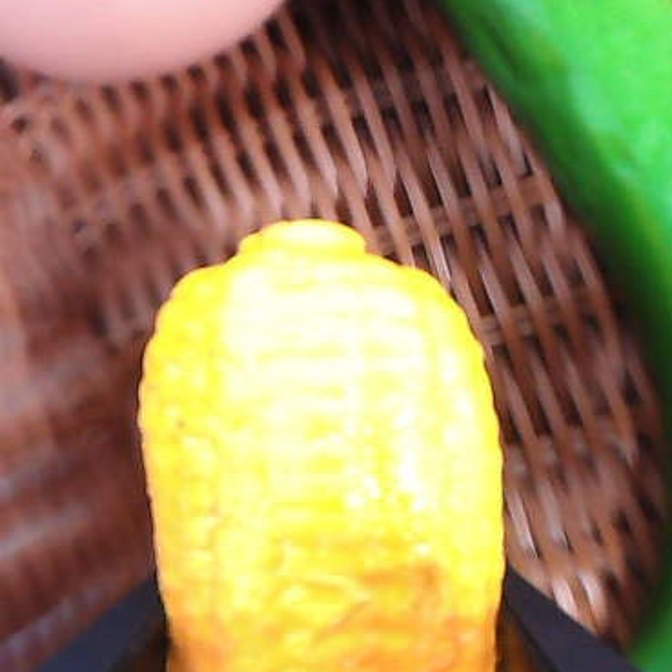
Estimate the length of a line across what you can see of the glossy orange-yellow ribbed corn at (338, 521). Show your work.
Actual size ≈ 4.0 cm
Opposite edges: (153, 521), (501, 521)
Size in pixels = 501 - 153 = 348 px
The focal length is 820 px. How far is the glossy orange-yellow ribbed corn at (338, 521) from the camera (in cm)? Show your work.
Depth = focal length · actual size / size in pixels = 820 · 4.0 / 348 = 9.4 cm
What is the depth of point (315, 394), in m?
0.088
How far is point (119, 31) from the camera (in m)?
0.125
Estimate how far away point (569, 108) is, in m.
0.122
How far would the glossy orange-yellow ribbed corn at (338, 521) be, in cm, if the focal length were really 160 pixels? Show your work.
Depth = focal length · actual size / size in pixels = 160 · 4.0 / 348 = 1.8 cm
